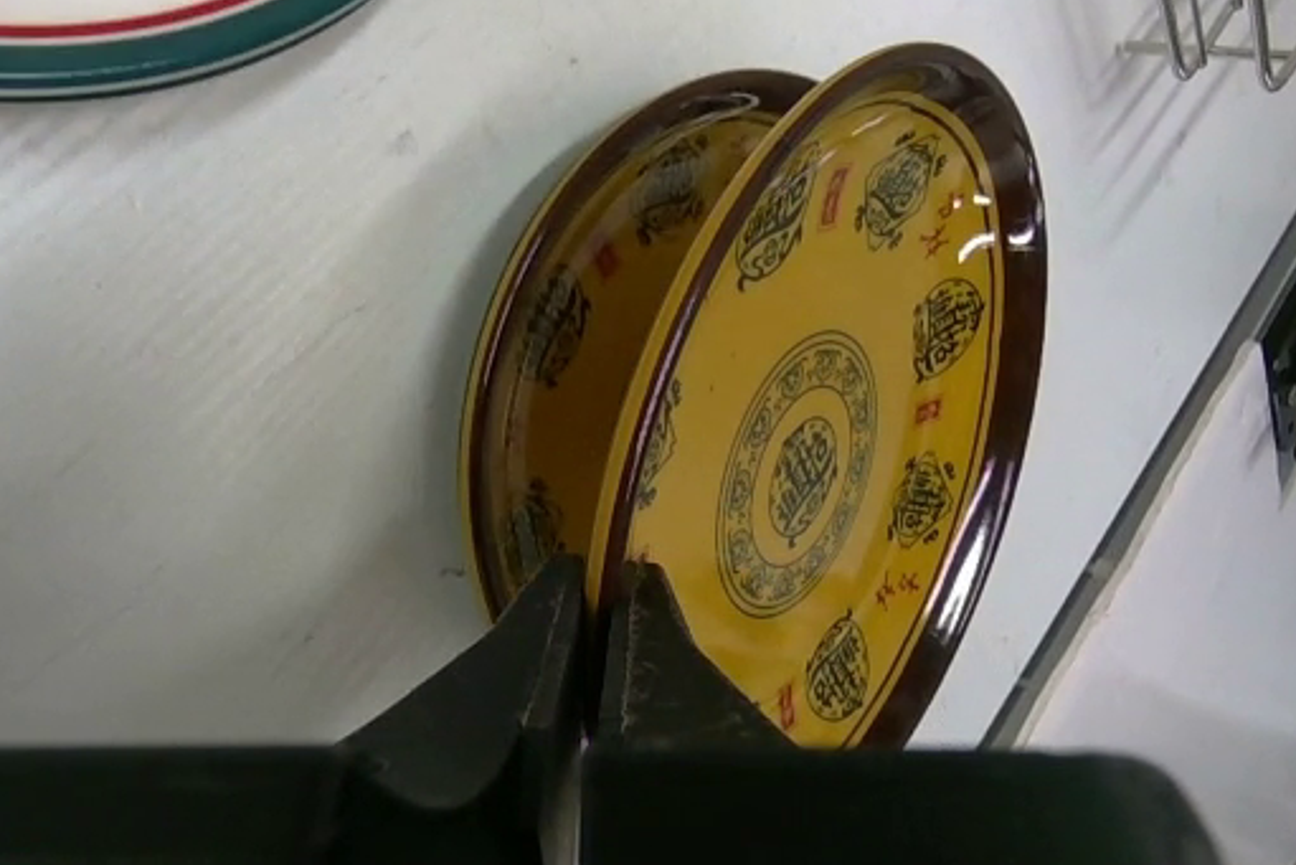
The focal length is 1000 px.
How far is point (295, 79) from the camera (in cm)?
16.4
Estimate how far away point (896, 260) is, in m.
0.19
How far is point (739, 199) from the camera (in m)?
0.13
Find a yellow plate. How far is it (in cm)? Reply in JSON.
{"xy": [589, 272], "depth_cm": 19.3}
